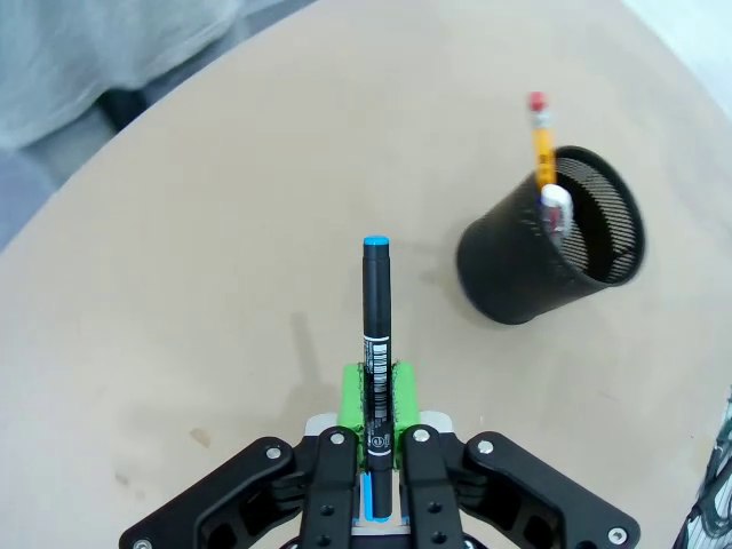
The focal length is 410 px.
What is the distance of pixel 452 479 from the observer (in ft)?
0.324

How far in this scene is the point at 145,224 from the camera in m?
0.233

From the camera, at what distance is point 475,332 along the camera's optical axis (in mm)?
259

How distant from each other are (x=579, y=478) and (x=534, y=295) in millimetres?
147

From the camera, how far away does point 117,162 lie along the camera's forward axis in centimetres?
23.9

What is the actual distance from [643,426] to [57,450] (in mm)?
414

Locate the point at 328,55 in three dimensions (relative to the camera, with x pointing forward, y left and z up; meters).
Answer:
(0.302, 0.030, 0.183)

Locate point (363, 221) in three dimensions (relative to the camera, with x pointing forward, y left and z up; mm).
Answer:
(266, 2, 38)

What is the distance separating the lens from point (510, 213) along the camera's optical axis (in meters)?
0.203

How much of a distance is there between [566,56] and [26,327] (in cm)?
55.1

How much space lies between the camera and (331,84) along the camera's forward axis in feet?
0.962

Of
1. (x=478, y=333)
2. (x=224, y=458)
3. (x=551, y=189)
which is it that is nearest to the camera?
(x=551, y=189)

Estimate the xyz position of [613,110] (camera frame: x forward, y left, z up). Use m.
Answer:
(0.371, -0.271, 0.186)

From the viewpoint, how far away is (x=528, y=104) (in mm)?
337

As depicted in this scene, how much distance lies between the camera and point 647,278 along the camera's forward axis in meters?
0.311

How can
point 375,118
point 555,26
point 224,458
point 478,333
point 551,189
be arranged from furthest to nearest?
point 555,26 → point 375,118 → point 478,333 → point 224,458 → point 551,189

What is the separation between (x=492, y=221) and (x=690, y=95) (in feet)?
1.795

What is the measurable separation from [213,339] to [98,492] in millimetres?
118

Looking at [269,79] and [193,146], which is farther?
[269,79]

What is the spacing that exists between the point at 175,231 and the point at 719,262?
0.538m

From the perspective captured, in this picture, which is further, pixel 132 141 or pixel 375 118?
pixel 375 118

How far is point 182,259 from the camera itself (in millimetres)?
232

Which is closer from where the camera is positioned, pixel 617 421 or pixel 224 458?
pixel 224 458
